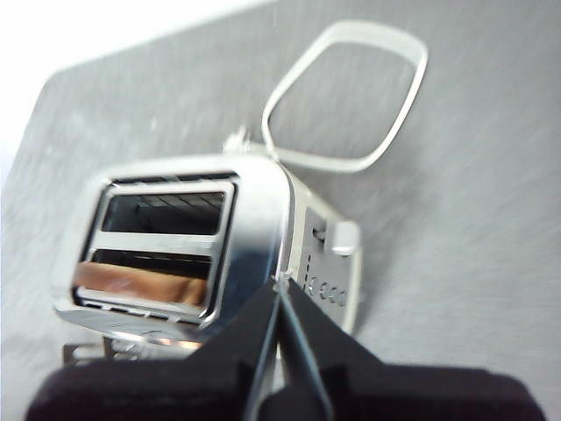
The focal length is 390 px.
The segment joining the surface at (271, 235) and the surface at (394, 180) has a length of 21.6cm.
From where the picture was taken, the surface at (229, 252) is about 28.5cm away.
Relative to the camera, the surface at (394, 180) is deeper than the surface at (290, 208) by 16.0cm.
From the lens, the button @ (342, 238) is about 29.0cm away.
Seen from the camera, the surface at (252, 406) lies at a depth of 7.6cm.
The camera sees the surface at (483, 183) at a depth of 39.2cm.
The z-distance from the camera to the surface at (263, 254) is 27.2cm.
